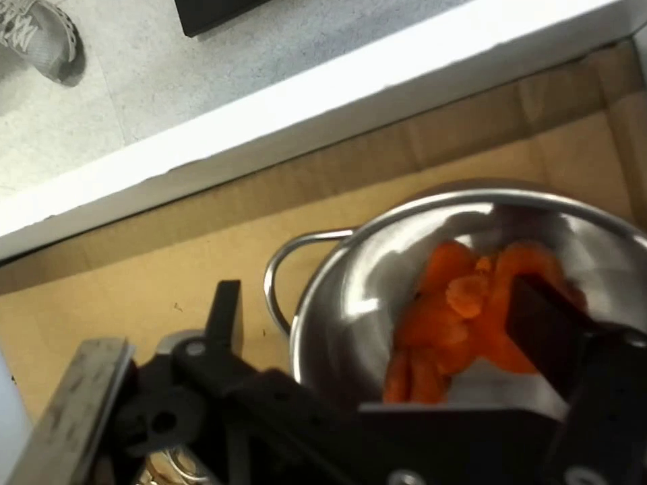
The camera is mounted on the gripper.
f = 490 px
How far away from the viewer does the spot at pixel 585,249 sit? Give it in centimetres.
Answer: Approximately 16.9 cm.
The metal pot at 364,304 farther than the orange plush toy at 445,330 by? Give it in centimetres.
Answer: Approximately 3.2 cm.
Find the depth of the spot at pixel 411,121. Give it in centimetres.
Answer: Approximately 18.8 cm.
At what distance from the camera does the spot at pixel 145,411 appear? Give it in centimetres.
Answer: Approximately 10.1 cm.
